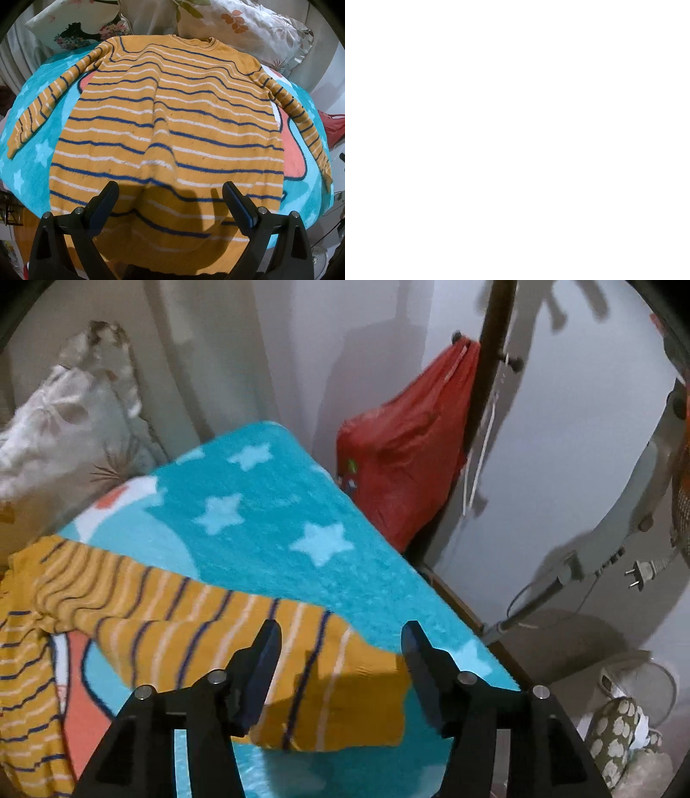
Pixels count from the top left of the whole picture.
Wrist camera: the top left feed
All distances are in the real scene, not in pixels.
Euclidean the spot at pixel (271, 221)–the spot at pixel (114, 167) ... 14.7 centimeters
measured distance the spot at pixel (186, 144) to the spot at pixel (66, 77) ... 28.1 centimeters
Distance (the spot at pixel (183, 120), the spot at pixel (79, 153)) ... 15.1 centimeters
